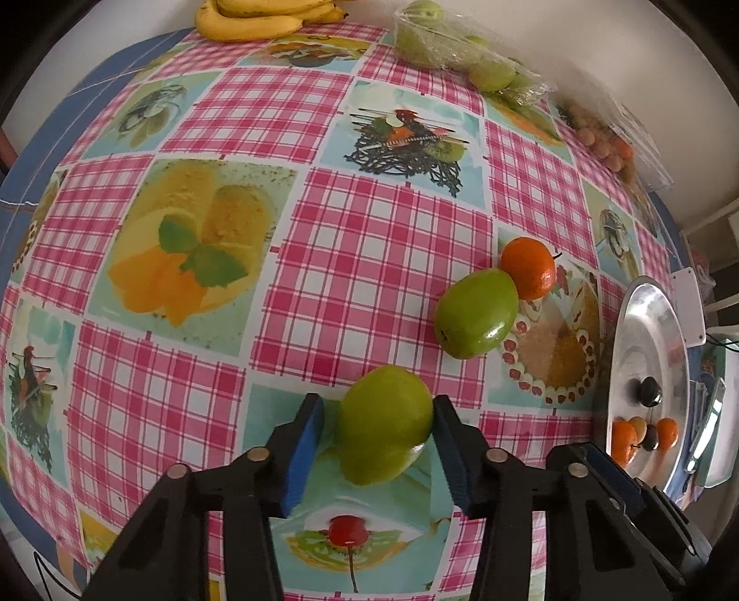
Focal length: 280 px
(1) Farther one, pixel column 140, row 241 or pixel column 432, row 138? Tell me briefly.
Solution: Pixel column 432, row 138 is the farther one.
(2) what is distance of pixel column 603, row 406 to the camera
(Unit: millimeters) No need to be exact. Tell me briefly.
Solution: Estimated at 145 millimetres.
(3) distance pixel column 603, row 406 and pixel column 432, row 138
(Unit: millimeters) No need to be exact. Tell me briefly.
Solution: roughly 231 millimetres
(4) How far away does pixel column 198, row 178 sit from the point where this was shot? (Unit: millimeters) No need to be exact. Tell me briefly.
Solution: Somewhere near 134 millimetres.
